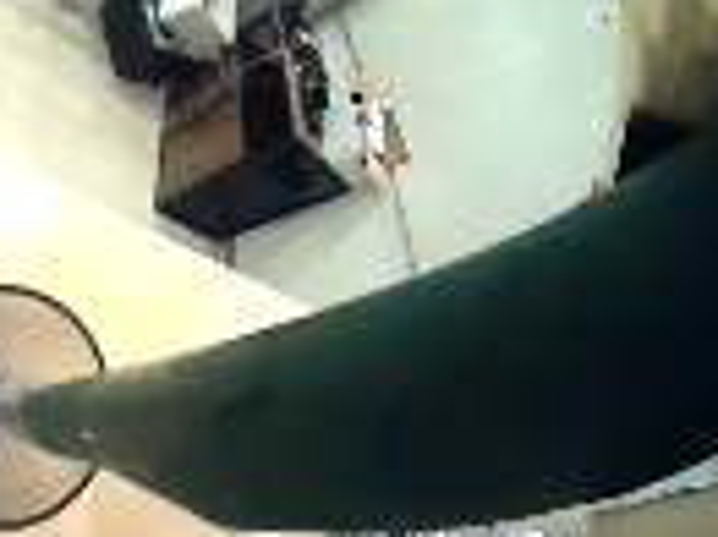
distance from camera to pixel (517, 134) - 148.1 centimeters
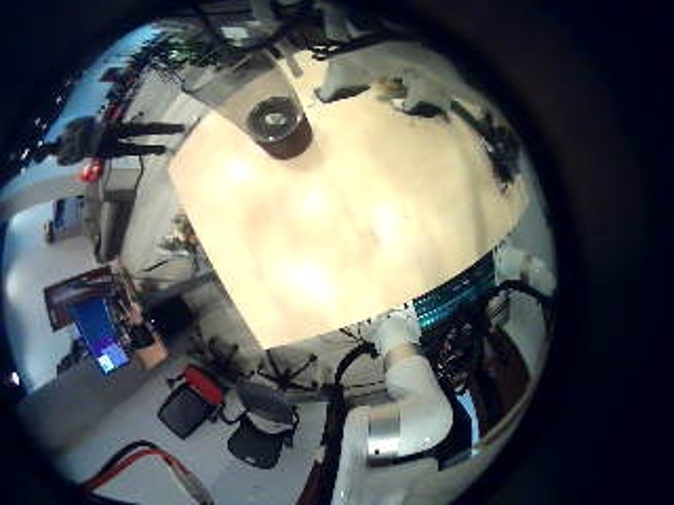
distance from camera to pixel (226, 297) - 151.1 centimeters
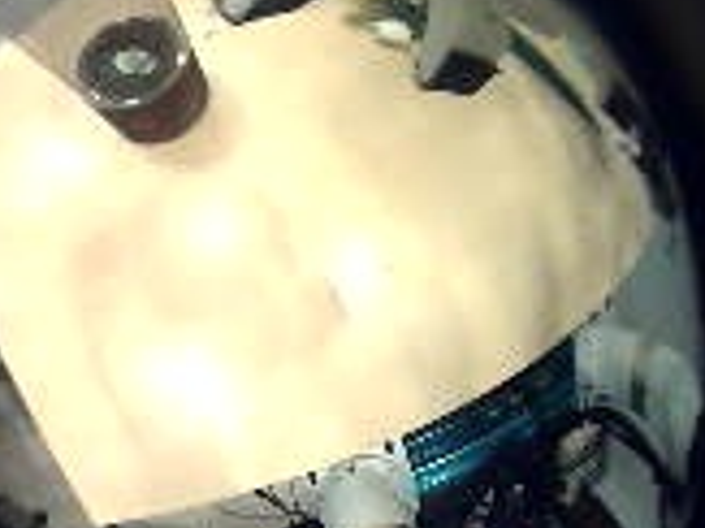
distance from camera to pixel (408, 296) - 38.5 centimeters
